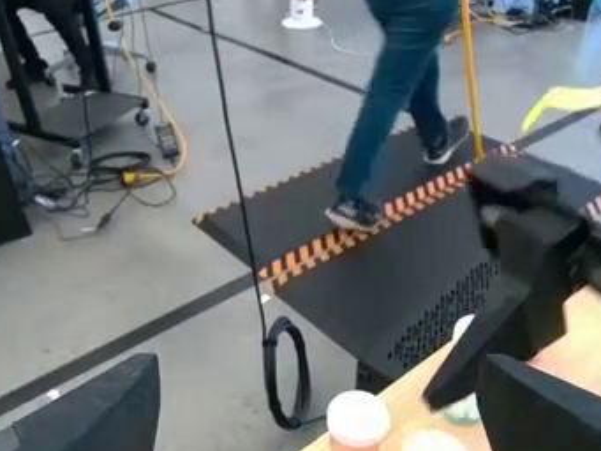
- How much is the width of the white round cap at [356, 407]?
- 27 millimetres
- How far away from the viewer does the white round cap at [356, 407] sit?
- 253 millimetres
